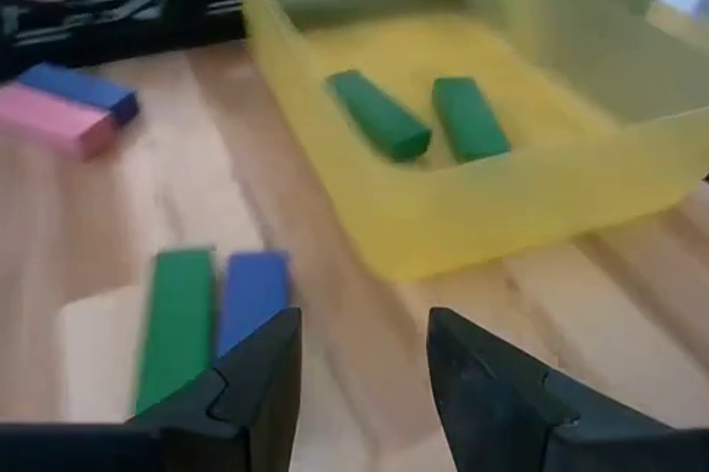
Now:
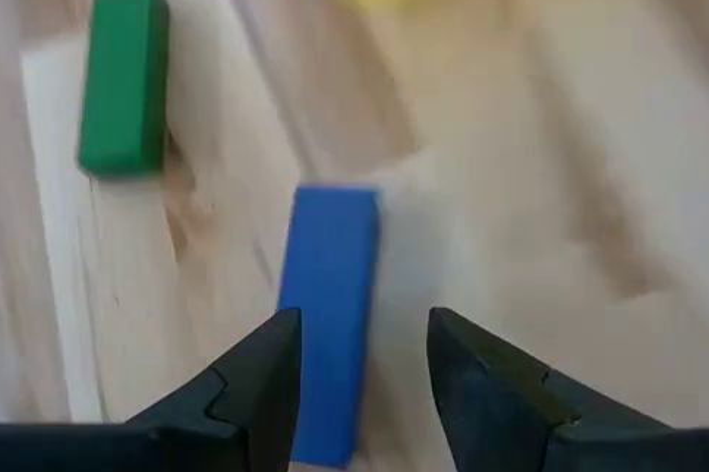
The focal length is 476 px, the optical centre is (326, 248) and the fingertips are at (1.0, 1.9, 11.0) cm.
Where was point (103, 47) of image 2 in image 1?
[164, 311]
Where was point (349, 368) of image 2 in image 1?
out of view
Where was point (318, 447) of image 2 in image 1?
out of view
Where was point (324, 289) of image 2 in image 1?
out of view
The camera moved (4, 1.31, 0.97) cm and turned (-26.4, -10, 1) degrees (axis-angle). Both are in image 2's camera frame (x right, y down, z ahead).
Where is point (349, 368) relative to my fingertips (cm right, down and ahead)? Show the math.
In image 1: out of view, so can't triangulate
Depth ≈ 12.2 cm
Right of the camera = (x - centre x) × depth / focal length = (349 - 326) × 12.2 / 476 = 0.6 cm
Down from the camera = (y - centre y) × depth / focal length = (368 - 248) × 12.2 / 476 = 3.1 cm
From the fingertips = (right, down, depth) - fingertips = (0.6, 3.1, 12.2) - (1.0, 1.9, 11.0) = (-0.4, 1.2, 1.2) cm
Between the fingers? maybe
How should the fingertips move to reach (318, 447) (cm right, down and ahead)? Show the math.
In image 1: out of view, so can't triangulate
Depth ≈ 11.7 cm
Right of the camera = (x - centre x) × depth / focal length = (318 - 326) × 11.7 / 476 = -0.2 cm
Down from the camera = (y - centre y) × depth / focal length = (447 - 248) × 11.7 / 476 = 4.9 cm
From the fingertips = (right, down, depth) - fingertips = (-0.2, 4.9, 11.7) - (1.0, 1.9, 11.0) = (-1.2, 3.0, 0.7) cm
Between the fingers? no
